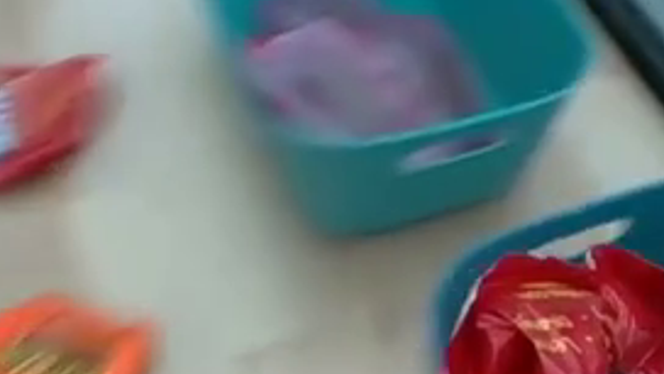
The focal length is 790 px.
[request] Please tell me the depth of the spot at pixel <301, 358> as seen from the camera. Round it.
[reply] 32 centimeters
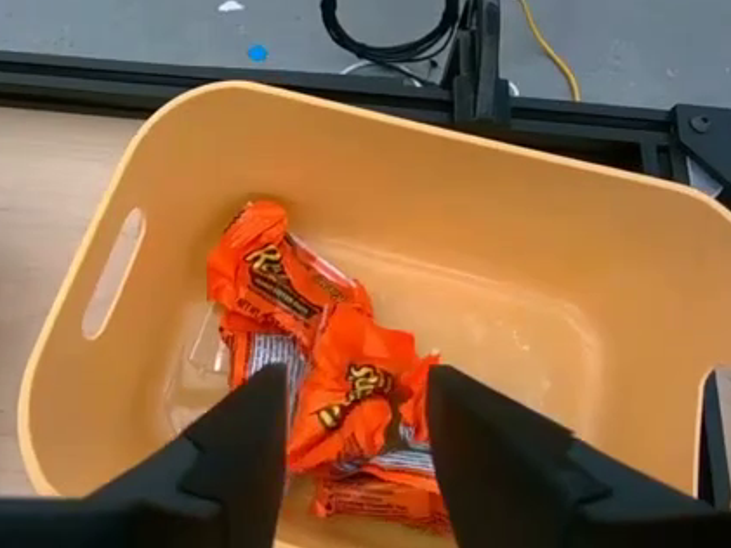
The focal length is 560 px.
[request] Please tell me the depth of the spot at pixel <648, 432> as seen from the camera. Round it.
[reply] 21 centimeters
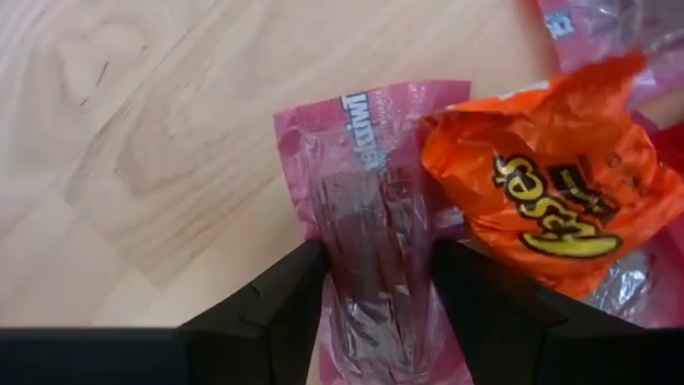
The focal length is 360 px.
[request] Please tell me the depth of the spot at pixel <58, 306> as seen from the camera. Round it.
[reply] 10 centimeters
